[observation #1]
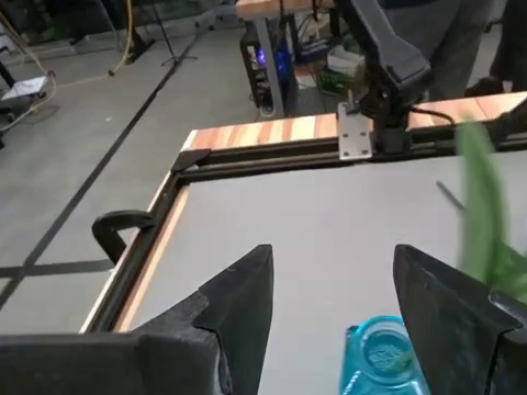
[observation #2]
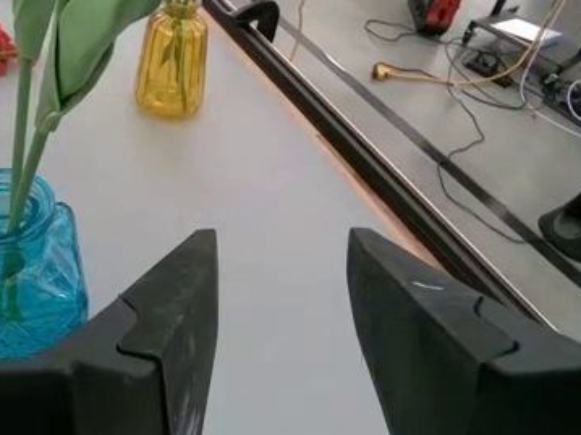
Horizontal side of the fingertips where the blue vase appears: left
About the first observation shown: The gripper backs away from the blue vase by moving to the left.
